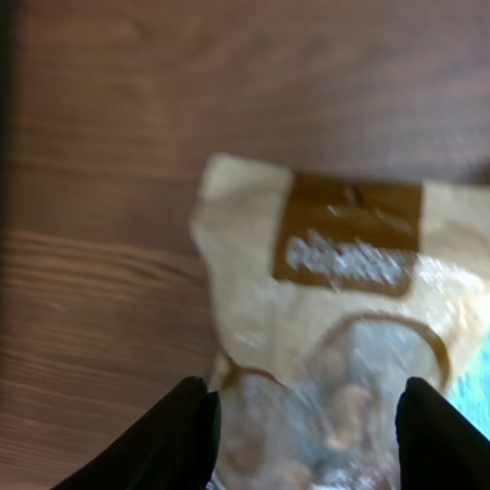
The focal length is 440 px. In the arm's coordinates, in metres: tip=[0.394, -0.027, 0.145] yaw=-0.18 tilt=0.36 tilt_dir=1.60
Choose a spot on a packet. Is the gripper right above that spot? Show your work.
Packet: at (361, 272)
Going straight down, the gripper lands at: (311, 291)
Offset right in the picture ≈ 0.023 m
Offset up in the picture ≈ 0.009 m
Picture right, in the arm's axes = (cos(yaw), sin(yaw)) = (cos(-0.18), sin(-0.18)) = (0.984, -0.179)
Picture up, in the arm's axes = (-sin(yaw), cos(yaw)) = (0.179, 0.984)
Move = offset right × picture right + offset up × picture up = 0.023 × (0.984, -0.179) + 0.009 × (0.179, 0.984) = (0.024, 0.005) m
New position = tip + move = (0.394, -0.027) + (0.024, 0.005) = (0.418, -0.022) m
Distance to move = √(0.024² + 0.005²) = 0.025 m
Lined up (within 0.02 m)? 0.025 ≥ 0.02, so no
